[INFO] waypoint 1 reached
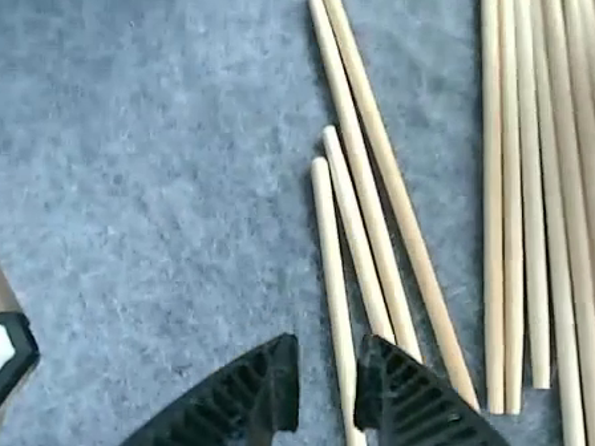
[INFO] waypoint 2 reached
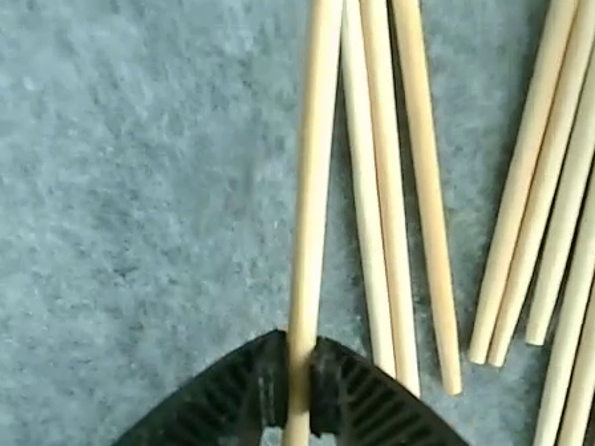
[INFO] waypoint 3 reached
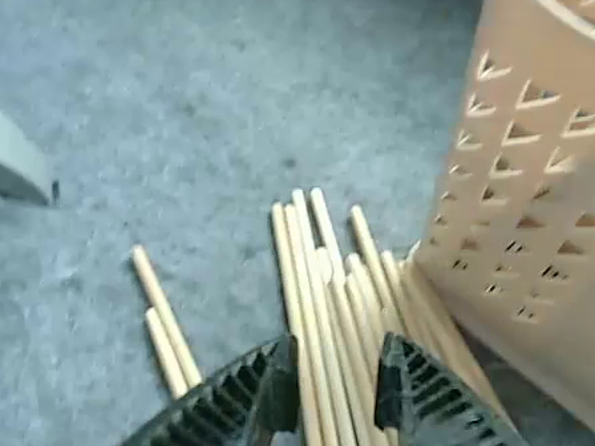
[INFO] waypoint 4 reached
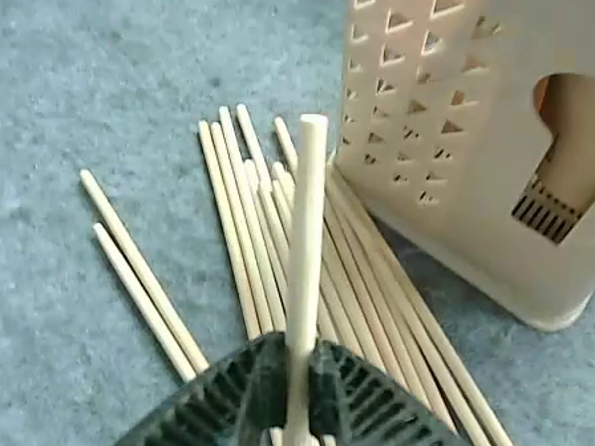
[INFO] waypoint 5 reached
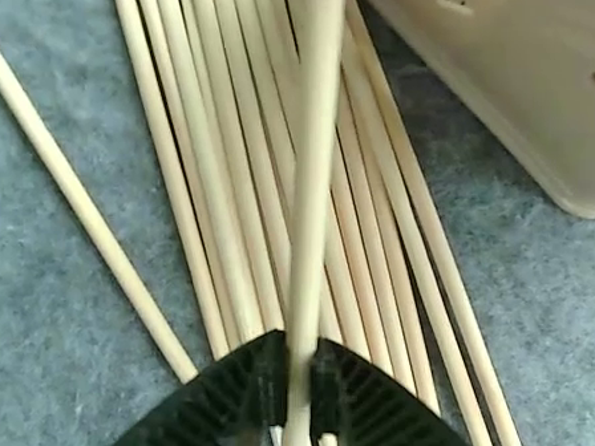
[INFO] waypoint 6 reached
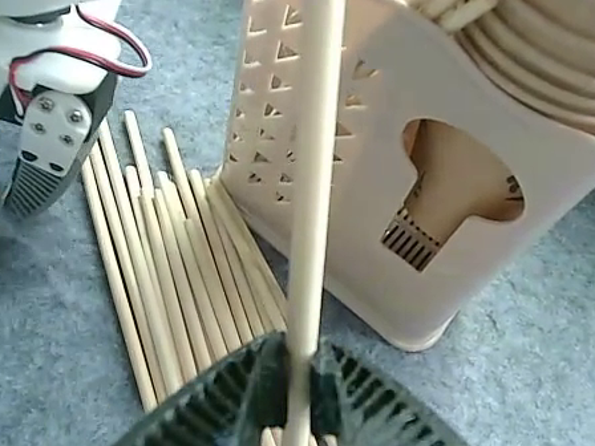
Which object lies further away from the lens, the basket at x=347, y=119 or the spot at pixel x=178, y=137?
the spot at pixel x=178, y=137

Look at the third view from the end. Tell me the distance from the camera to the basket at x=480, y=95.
approximately 204 millimeters

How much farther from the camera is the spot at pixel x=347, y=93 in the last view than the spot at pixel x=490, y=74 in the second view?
73 millimeters

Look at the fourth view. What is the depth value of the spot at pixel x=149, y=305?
approximately 271 millimeters

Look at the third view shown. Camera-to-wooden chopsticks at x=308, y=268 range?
approximately 274 millimeters

